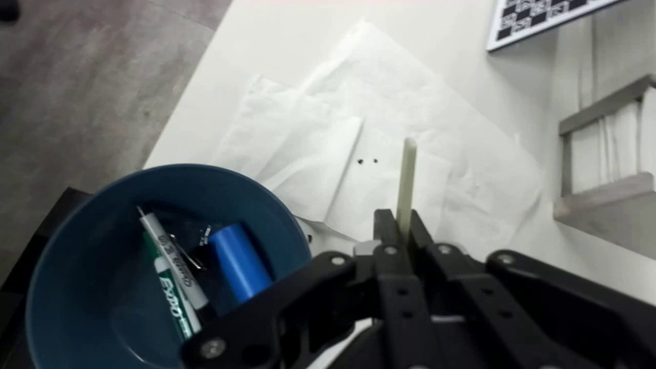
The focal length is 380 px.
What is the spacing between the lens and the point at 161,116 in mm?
1181

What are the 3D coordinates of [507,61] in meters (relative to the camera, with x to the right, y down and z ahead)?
(0.227, -0.161, 0.484)

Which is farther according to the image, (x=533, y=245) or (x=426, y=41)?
(x=426, y=41)

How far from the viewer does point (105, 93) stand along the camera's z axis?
1.151 m

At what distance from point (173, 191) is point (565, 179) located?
0.430m

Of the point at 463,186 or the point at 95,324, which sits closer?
the point at 95,324

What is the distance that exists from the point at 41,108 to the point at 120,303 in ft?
3.642

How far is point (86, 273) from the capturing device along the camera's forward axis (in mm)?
250

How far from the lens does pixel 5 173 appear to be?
102.1 cm

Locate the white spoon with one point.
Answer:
(408, 180)

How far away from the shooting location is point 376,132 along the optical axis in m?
0.391

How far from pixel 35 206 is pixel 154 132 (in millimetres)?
364

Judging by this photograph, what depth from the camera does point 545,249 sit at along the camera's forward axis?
0.420 meters

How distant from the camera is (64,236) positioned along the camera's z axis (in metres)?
0.232

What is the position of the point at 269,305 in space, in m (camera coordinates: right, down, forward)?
(-0.016, 0.031, 0.099)

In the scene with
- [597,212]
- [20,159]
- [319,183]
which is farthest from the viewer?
[20,159]

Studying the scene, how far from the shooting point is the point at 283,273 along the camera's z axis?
0.954 ft

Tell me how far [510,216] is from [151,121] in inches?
43.01
